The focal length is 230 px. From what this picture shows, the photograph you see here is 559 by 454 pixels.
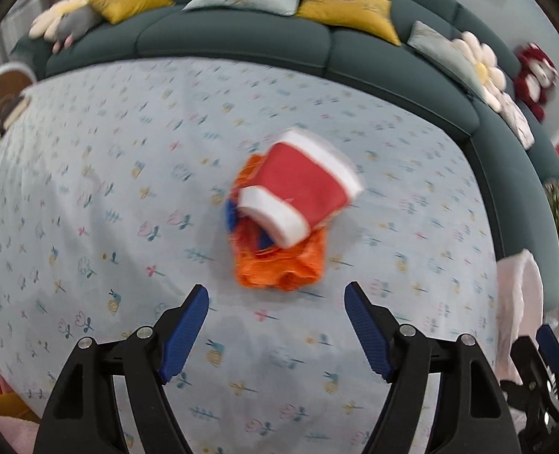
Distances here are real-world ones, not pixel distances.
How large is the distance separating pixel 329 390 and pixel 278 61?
2.611 feet

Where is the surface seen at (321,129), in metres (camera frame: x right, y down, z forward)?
(0.053, -0.122, 0.267)

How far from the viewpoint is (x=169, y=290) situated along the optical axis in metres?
0.164

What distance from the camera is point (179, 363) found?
0.232ft

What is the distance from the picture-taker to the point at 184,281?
0.170 m

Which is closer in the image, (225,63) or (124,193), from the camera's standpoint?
(124,193)

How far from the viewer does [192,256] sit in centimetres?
17.9

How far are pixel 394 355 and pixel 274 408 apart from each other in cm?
13.1

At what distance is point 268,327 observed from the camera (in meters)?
0.167

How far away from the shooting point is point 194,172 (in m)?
0.212

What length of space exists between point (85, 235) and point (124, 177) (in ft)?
0.239

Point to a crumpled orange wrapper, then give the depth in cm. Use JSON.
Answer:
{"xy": [282, 269], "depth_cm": 16.7}

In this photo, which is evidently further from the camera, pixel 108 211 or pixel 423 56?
pixel 423 56

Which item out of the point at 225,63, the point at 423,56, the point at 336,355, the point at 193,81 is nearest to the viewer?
the point at 336,355

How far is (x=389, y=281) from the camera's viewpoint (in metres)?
0.200

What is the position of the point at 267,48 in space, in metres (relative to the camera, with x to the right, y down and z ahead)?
(-0.034, -0.561, 0.558)

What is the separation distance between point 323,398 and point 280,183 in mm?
177

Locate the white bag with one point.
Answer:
(515, 310)

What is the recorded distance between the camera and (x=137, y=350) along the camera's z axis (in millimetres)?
59
